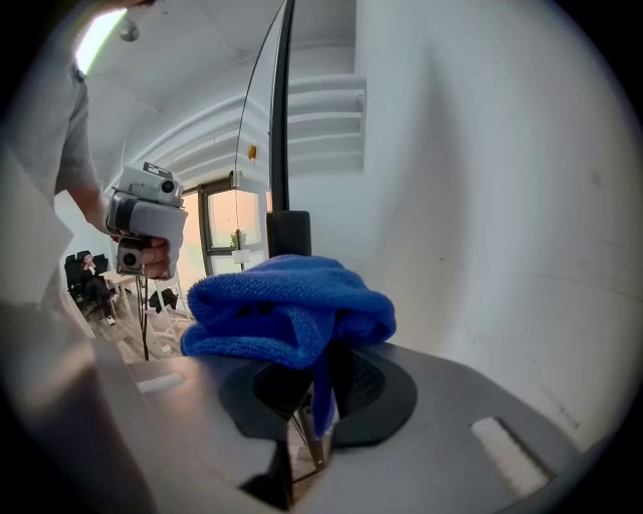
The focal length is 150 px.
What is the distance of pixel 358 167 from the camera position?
115.0 cm

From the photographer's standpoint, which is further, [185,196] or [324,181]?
[185,196]

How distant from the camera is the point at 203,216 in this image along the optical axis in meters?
1.732

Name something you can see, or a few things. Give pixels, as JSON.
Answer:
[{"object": "cloth", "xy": [285, 306]}]

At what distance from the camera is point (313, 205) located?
4.192 feet

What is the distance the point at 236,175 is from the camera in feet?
3.209

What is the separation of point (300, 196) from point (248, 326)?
133.6cm

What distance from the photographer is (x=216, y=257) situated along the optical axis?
1.861 m

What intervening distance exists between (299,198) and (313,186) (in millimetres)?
162

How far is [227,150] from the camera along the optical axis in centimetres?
124.1

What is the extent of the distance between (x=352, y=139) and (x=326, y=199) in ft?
1.924

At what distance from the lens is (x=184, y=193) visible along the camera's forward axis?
1684 mm

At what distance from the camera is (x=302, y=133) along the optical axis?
1.144m

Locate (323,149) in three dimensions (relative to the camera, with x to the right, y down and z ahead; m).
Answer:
(0.020, -0.925, 1.162)

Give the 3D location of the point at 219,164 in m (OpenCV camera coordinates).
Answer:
(-1.087, -0.980, 1.305)

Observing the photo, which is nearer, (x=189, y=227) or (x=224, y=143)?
(x=224, y=143)

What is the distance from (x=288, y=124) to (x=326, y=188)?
65.5 centimetres
